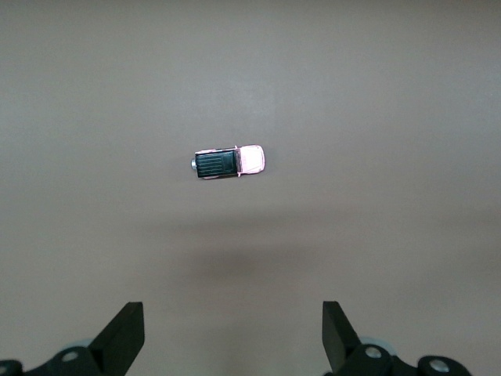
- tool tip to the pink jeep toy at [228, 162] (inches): 15.5
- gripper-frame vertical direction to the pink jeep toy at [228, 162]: up
